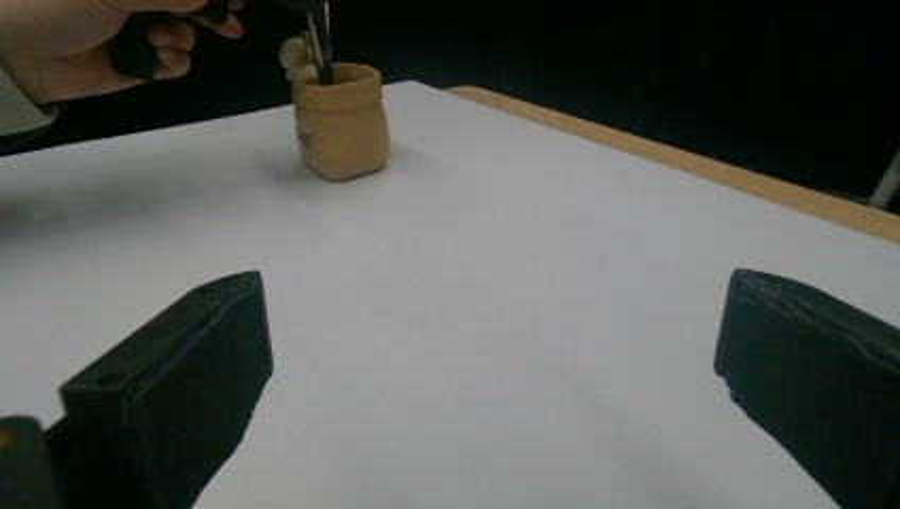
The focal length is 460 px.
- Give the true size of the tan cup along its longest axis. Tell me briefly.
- 97 millimetres, roughly.
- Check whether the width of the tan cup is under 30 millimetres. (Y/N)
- N
